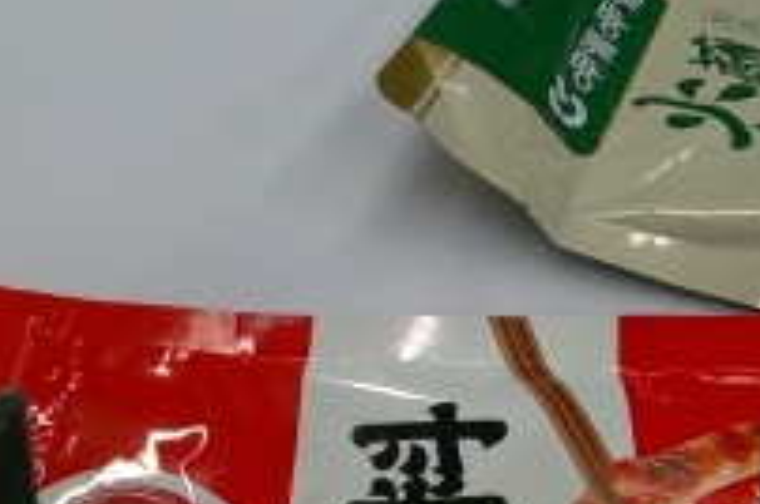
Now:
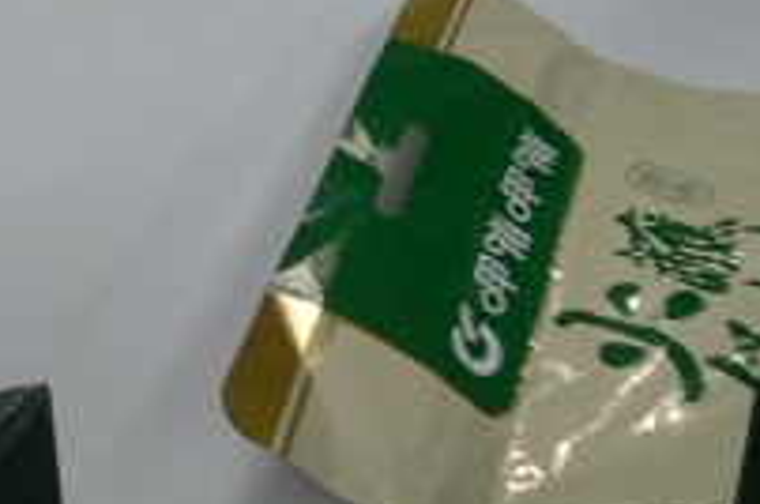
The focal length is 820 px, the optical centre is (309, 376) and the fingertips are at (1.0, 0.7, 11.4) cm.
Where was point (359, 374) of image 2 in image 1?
[475, 97]
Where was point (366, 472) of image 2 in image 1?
[477, 150]
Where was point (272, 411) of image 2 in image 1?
[412, 96]
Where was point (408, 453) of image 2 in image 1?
[509, 147]
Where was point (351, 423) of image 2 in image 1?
[468, 122]
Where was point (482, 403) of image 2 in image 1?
[570, 144]
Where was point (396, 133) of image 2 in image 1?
out of view
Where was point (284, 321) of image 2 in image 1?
[421, 55]
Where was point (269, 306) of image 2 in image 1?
[411, 43]
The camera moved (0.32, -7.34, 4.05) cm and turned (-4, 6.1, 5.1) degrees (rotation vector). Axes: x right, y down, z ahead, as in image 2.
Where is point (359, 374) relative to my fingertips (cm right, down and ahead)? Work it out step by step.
In image 1: (475, 97)
Lens distortion: small
With the camera's turn undone = (475, 97) rotated by (4, -6.1, -5.1) degrees = (361, 26)
Shift in y = 26 − 374 = -348 px
Pixels from centre = 26 − 376 = -350 px
Depth = (focal length × move down − pixels from centre × move ahead) ÷ shift = (820 × (-7.34) − (-350) × 4.05) ÷ (-348) = (-6018.8 − (-1417.5)) ÷ (-348) = -4601.3 ÷ (-348) = 13.2 cm
Right of the camera = (x − centre x) × depth ÷ focal length = (359 − 309) × 13.2 ÷ 820 = 0.8 cm
Down from the camera = (y − centre y) × depth ÷ focal length = (374 − 376) × 13.2 ÷ 820 = 0.0 cm
From the fingertips = (right, down, depth) − fingertips = (0.8, 0.0, 13.2) − (1.0, 0.7, 11.4) = (-0.2, -0.7, 1.8) cm
Would the fingertips close on that exact spot? no
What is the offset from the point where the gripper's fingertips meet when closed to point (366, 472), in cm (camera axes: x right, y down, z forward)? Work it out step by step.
In image 1: (477, 150)
Lens distortion: small
With the camera's turn undone = (477, 150) rotated by (4, -6.1, -5.1) degrees = (367, 81)
Shift in y = 81 − 472 = -391 px
Pixels from centre = 81 − 376 = -295 px
Depth = (focal length × move down − pixels from centre × move ahead) ÷ shift = (820 × (-7.34) − (-295) × 4.05) ÷ (-391) = (-6018.8 − (-1194.75)) ÷ (-391) = -4824.05 ÷ (-391) = 12.3 cm
Right of the camera = (x − centre x) × depth ÷ focal length = (366 − 309) × 12.3 ÷ 820 = 0.9 cm
Down from the camera = (y − centre y) × depth ÷ focal length = (472 − 376) × 12.3 ÷ 820 = 1.4 cm
From the fingertips = (right, down, depth) − fingertips = (0.9, 1.4, 12.3) − (1.0, 0.7, 11.4) = (-0.1, 0.7, 0.9) cm
Would the fingertips close on that exact spot? maybe
